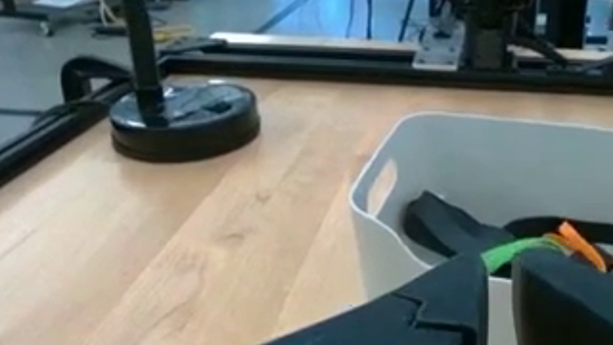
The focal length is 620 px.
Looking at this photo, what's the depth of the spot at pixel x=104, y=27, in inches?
164.0 in
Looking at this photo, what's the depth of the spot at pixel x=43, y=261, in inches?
17.1 in
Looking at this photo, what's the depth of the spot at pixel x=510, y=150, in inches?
15.2 in
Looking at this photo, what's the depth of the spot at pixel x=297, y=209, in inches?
18.2 in
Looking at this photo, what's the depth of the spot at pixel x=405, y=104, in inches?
25.2 in
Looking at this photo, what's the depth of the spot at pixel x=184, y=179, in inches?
20.5 in
